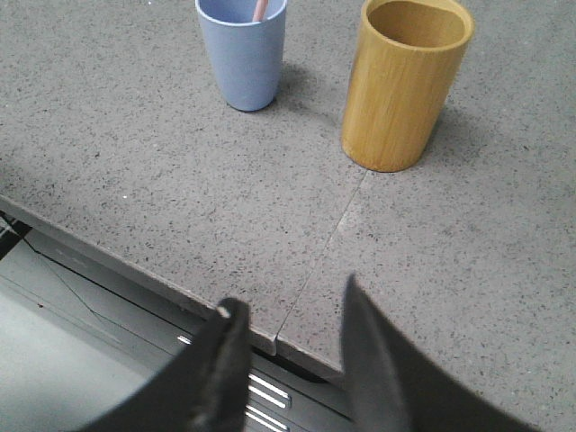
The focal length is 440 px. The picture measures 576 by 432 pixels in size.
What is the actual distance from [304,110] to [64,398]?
99.4 cm

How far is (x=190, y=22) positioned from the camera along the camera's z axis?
54.4cm

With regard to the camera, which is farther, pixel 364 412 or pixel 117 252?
pixel 117 252

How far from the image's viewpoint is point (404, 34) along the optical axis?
37.0cm

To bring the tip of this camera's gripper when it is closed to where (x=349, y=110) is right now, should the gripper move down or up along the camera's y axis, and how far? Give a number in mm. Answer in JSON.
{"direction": "up", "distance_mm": 115}

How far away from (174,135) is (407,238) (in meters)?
0.24

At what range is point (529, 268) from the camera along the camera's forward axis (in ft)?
1.16

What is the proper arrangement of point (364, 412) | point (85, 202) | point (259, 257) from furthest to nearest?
point (85, 202)
point (259, 257)
point (364, 412)

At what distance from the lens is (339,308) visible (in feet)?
1.09

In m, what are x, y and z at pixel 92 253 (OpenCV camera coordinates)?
(-0.162, 0.040, 0.375)

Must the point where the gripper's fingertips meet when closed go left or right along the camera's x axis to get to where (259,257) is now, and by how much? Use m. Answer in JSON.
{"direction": "left", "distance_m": 0.024}

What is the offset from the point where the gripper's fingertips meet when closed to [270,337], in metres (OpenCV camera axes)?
(-0.014, 0.064, 0.205)

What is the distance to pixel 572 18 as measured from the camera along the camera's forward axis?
0.56m

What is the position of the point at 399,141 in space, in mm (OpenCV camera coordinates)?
(96, -54, 375)

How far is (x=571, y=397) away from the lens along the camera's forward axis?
0.980 feet

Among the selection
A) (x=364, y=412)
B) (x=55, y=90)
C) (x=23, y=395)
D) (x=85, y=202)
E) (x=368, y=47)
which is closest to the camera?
(x=364, y=412)

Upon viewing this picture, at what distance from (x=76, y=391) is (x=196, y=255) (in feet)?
3.06

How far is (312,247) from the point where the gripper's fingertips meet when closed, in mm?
247

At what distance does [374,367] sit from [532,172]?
39.7cm

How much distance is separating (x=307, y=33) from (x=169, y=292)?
348mm

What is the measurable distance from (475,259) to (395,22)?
202 mm

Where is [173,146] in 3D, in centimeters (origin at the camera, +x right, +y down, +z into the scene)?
(-10.8, -5.7, 42.6)

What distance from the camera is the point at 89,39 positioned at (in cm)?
52.2

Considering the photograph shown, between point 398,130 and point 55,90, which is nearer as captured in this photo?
point 398,130

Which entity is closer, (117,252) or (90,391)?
(117,252)

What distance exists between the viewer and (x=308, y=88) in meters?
0.47

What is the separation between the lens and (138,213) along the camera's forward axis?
381 mm
